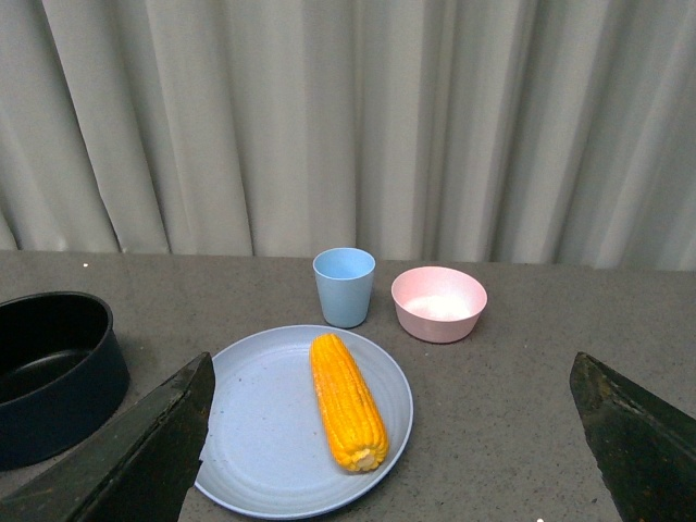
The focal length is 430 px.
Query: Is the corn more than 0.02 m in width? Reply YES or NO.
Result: YES
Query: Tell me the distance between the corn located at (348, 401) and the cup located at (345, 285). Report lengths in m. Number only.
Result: 0.159
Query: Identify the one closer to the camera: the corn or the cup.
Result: corn
